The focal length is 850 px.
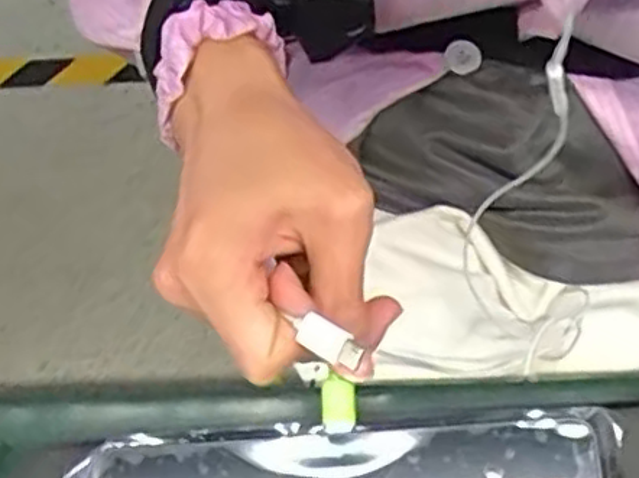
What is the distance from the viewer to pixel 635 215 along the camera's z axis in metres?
0.447

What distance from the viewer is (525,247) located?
45.0 centimetres

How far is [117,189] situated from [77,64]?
200mm

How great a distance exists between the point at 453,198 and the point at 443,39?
85 millimetres

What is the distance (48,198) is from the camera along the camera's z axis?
1140 mm

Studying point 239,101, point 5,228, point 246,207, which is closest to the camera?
point 246,207

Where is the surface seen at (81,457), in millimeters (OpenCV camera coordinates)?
(-81, 74, 289)

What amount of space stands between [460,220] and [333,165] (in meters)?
0.202

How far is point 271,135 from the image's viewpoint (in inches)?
11.15

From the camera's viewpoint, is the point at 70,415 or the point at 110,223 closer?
the point at 70,415

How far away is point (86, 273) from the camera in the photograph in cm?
111.7

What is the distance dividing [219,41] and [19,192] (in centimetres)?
88.9

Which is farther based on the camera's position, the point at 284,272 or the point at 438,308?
the point at 438,308

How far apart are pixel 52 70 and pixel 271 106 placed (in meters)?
1.005

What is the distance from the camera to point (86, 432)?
1.021 ft

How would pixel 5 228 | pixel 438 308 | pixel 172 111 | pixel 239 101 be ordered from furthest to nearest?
pixel 5 228
pixel 438 308
pixel 172 111
pixel 239 101

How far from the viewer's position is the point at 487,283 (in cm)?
46.3

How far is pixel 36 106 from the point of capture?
117.7cm

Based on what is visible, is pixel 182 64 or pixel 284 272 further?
pixel 182 64

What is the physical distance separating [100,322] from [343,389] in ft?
2.840

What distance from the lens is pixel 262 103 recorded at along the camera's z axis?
11.58 inches

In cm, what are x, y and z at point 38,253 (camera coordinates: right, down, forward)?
(-36.5, 1.9, 111.3)

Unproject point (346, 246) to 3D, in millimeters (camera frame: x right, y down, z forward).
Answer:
(9, 2, 270)
